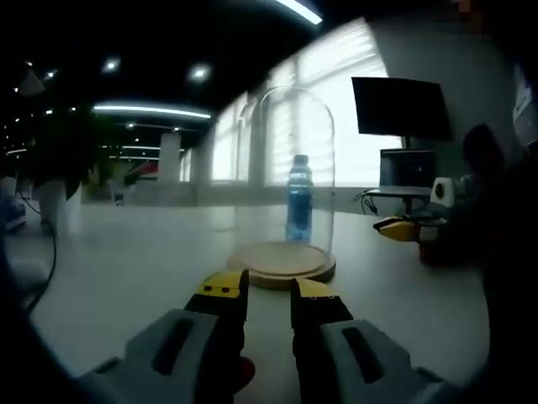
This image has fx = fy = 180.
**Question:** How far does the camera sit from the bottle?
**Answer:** The distance between the lens and the bottle is 25 centimetres.

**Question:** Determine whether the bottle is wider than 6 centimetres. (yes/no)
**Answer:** no

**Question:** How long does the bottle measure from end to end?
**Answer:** Based on the photo, the length of the bottle is estimated at 12 centimetres.

